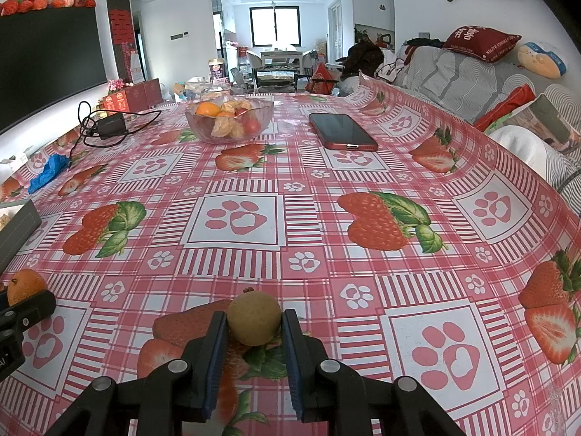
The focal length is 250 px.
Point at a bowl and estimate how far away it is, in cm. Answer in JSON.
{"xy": [230, 121], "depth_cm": 29.1}
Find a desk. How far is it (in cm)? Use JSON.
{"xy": [335, 235], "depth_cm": 17.7}
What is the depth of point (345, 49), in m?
3.484
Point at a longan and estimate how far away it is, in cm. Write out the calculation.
Pixel: (253, 318)
Opposite edges: (247, 346), (258, 291)
Size in the image = √((258 − 247)² + (346 − 291)²) = 56 px
Physical size ≈ 2.6 cm
Depth = focal length × physical size ÷ size in the image = 250 × 2.6 ÷ 56 = 11.6 cm
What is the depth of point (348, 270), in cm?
15.3
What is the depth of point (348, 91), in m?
1.854
